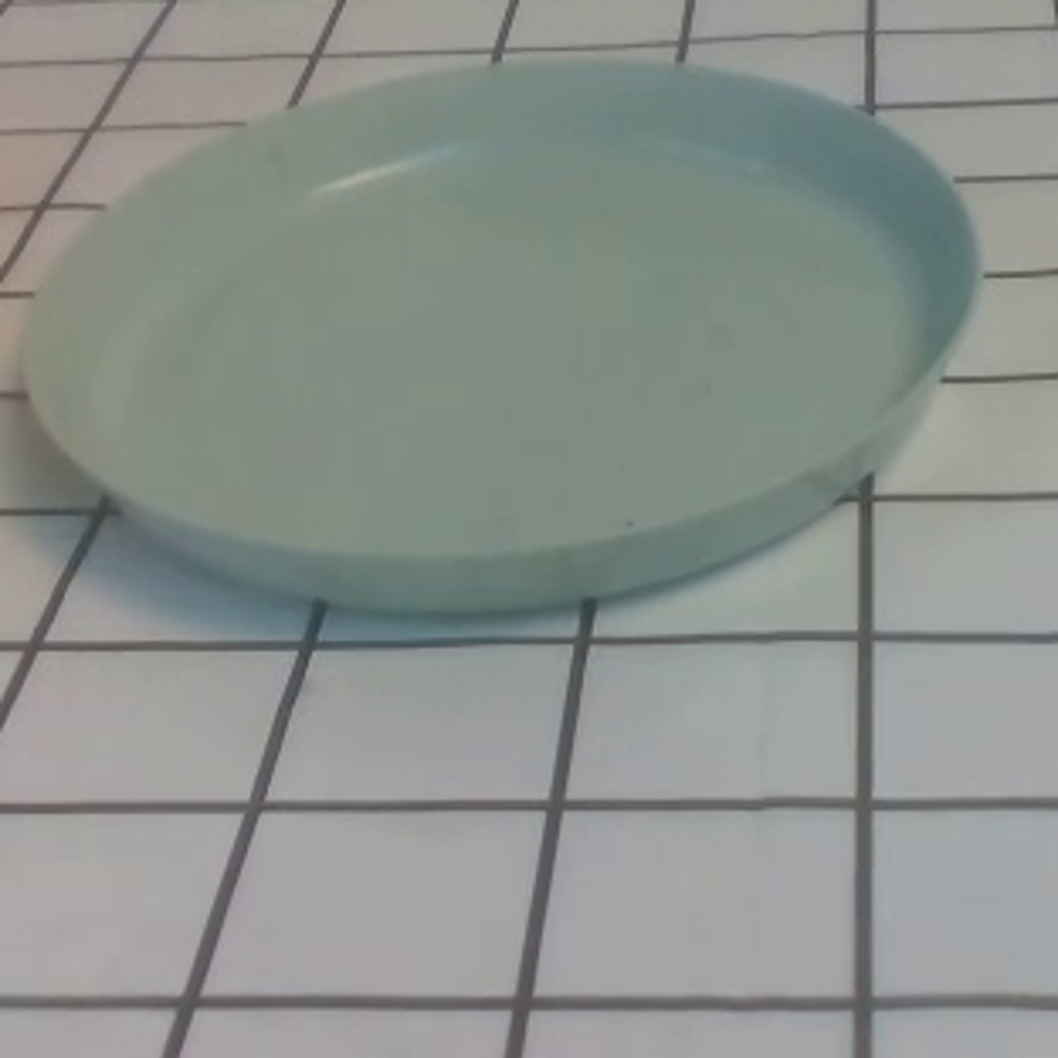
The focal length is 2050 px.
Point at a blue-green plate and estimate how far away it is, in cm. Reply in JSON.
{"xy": [506, 337], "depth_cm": 41.8}
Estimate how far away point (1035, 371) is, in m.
0.405
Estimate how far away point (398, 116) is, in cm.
47.0
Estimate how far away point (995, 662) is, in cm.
33.9
